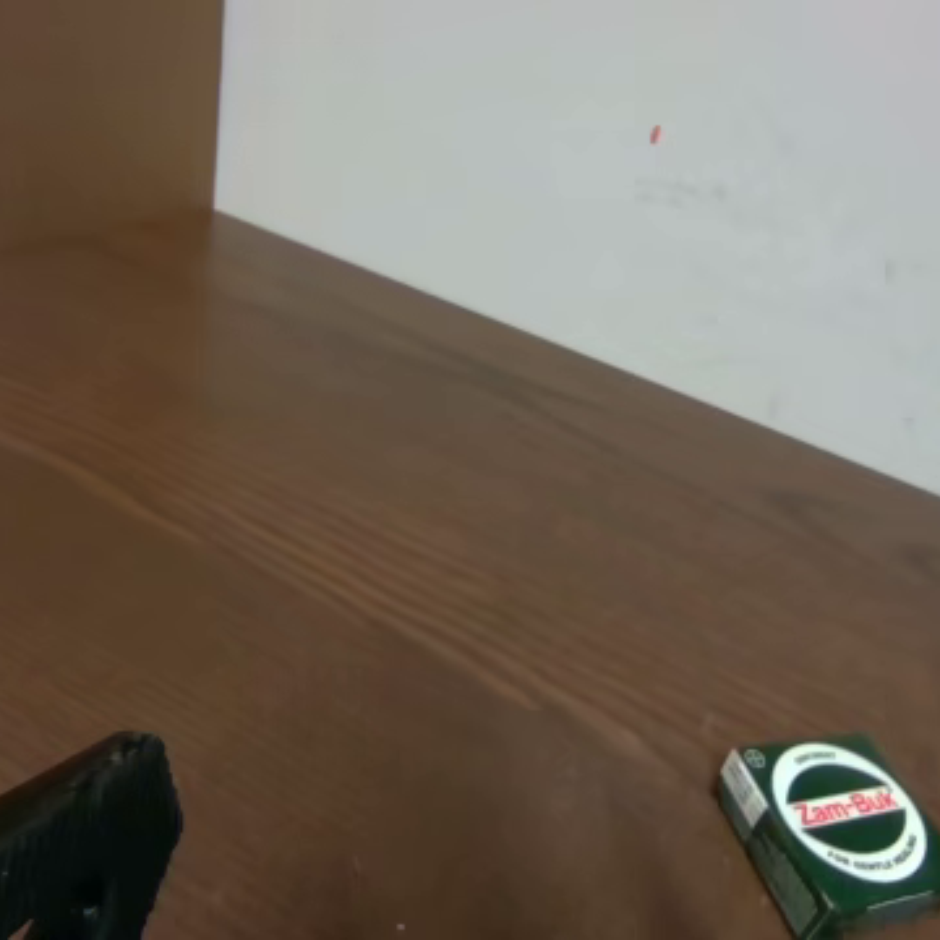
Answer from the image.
[request] The green square Zam-Buk box at (849, 852) lands on which side, left or right, if the image is flipped side-to-side?
[reply] Left.
[request] Which direction, right or left, would you tug the green square Zam-Buk box at (849, 852) to get it nearer the middle of the image?
[reply] Left.
